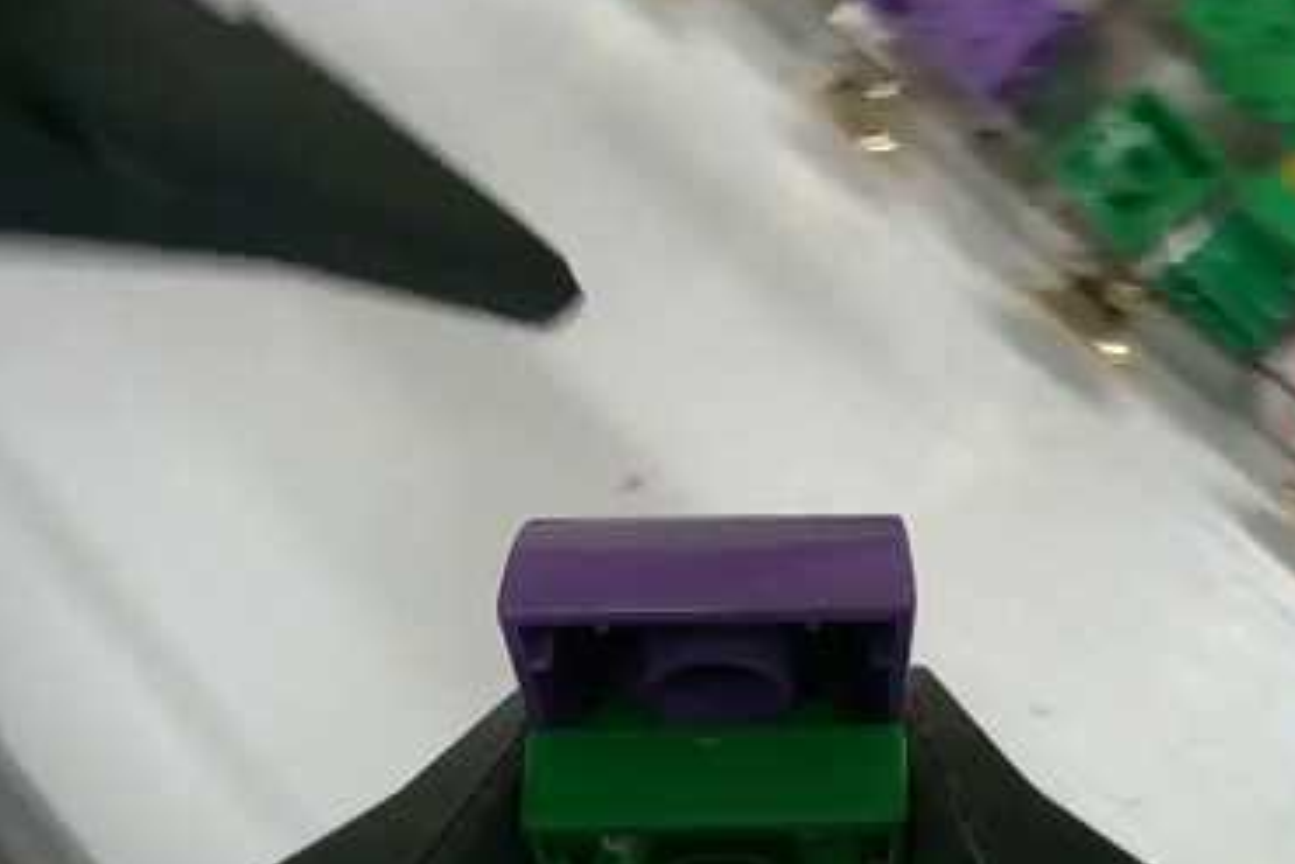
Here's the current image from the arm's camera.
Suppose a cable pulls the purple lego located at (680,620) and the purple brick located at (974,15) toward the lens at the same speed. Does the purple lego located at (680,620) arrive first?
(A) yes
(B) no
A

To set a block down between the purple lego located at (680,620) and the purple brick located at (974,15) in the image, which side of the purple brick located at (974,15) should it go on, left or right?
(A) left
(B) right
A

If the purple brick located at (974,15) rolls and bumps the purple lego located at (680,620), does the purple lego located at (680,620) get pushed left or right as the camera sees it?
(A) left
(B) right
A

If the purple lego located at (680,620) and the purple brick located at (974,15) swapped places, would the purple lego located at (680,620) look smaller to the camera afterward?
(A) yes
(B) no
A

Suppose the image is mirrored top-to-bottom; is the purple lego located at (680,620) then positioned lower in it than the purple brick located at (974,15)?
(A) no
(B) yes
A

